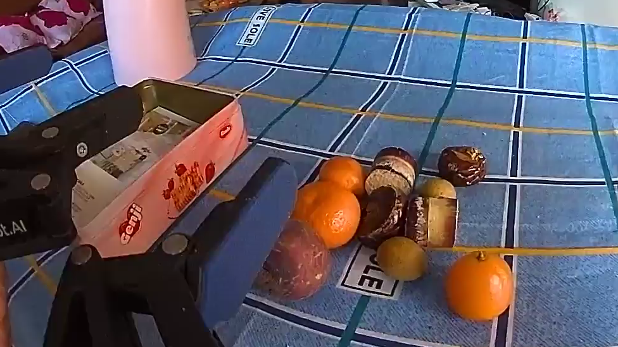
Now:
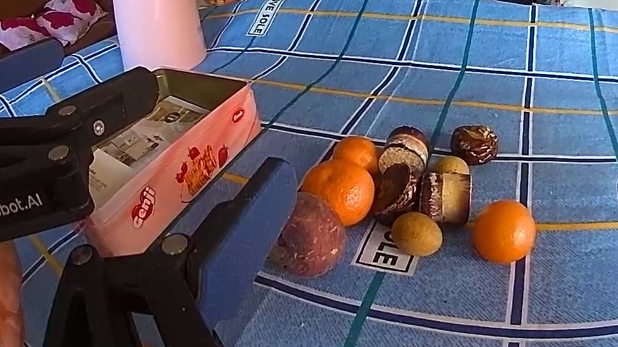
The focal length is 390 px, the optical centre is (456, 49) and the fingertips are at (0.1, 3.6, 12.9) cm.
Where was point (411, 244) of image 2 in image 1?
[396, 268]
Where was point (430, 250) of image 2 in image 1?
[415, 275]
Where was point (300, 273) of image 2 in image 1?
[285, 296]
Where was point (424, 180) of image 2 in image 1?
[410, 204]
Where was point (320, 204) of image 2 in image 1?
[305, 229]
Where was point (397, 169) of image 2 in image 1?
[383, 191]
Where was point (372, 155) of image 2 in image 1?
[358, 176]
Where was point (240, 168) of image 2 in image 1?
[226, 185]
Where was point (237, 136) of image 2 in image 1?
[224, 152]
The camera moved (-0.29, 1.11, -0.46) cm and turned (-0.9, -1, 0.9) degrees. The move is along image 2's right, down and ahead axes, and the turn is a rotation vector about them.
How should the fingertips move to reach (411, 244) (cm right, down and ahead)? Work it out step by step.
In image 1: (396, 268)
Lens distortion: too large to triangulate
Depth ≈ 20.2 cm
Right of the camera ≈ -2.6 cm
Down from the camera ≈ 11.2 cm
Offset = (right, down, depth) − fingertips = (-2.6, 11.2, 20.2) − (0.1, 3.6, 12.9) = (-2.7, 7.6, 7.3) cm
Would closing now pinch that exact spot? no
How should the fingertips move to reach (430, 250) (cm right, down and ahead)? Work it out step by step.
In image 1: (415, 275)
Lens distortion: too large to triangulate
Depth ≈ 20.2 cm
Right of the camera ≈ -1.5 cm
Down from the camera ≈ 11.6 cm
Offset = (right, down, depth) − fingertips = (-1.5, 11.6, 20.2) − (0.1, 3.6, 12.9) = (-1.6, 8.0, 7.3) cm
Would closing now pinch that exact spot? no
